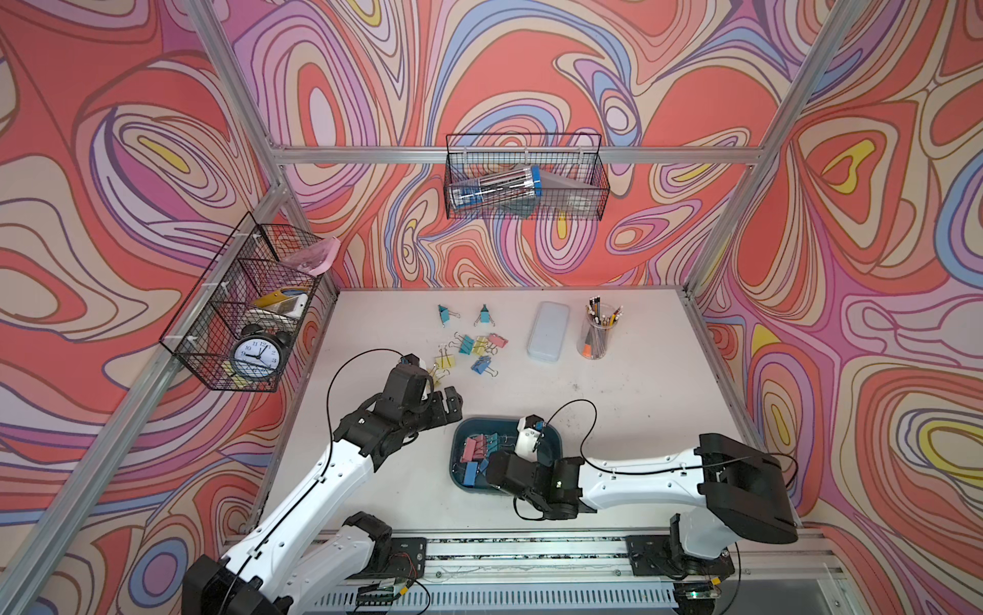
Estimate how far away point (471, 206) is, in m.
0.829
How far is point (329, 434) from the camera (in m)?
0.530
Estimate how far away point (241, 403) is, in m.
0.829
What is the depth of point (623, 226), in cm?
109.7
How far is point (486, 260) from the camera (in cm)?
118.8
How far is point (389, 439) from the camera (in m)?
0.543
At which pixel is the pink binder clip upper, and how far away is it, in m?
(499, 342), 1.079 m
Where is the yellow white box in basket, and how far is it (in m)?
(292, 303), 0.753 m
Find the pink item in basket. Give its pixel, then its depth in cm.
(315, 259), 78.6 cm
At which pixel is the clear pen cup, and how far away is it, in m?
(599, 321), 0.932 m
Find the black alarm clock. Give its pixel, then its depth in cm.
(257, 356), 68.6 cm
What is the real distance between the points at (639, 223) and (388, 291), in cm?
81.7
